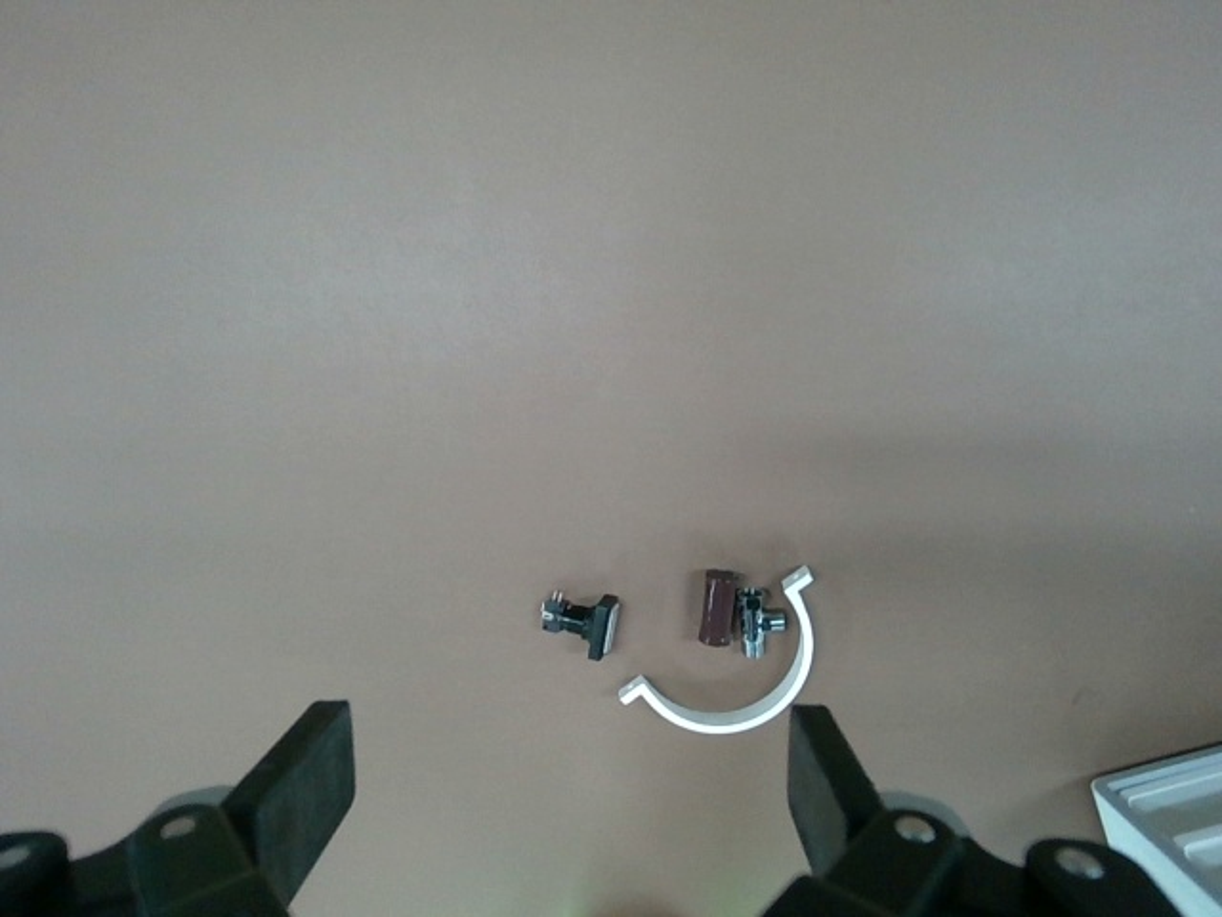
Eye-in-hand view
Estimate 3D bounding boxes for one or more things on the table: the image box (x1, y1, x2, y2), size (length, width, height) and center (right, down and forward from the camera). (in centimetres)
1. brown cylinder: [699, 569, 739, 646], [6.1, 2.8, 2.6], [9.2, 12.5, 63.4] cm
2. metal connector: [737, 588, 787, 659], [5.9, 3.9, 1.8], [13.0, 13.9, 63.8] cm
3. black metal connector: [540, 590, 621, 661], [6.7, 4.9, 2.7], [-2.7, 14.2, 64.3] cm
4. white curved plastic handle: [619, 565, 813, 734], [19.5, 9.6, 2.3], [11.3, 18.4, 64.3] cm

